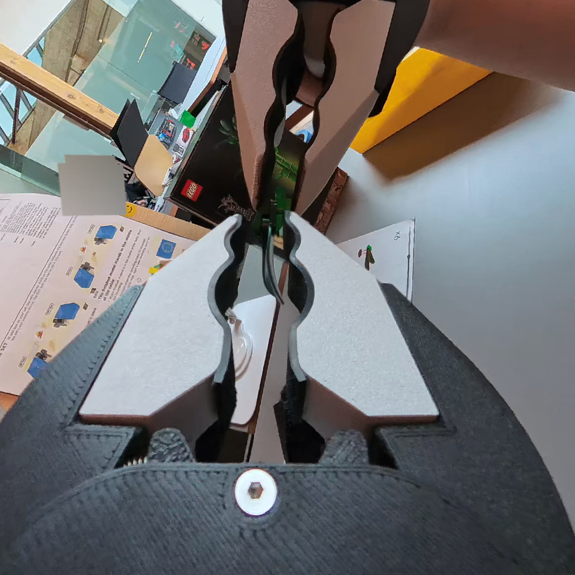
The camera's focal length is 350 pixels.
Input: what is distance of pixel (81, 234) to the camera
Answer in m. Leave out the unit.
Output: 0.519
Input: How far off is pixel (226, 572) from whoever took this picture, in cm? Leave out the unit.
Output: 4.7
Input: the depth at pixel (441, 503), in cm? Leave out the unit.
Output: 5.4
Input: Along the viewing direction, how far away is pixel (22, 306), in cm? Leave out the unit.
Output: 47.1
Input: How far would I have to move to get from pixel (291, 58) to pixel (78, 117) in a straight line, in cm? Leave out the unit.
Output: 347.9
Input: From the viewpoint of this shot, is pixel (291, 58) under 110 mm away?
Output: No
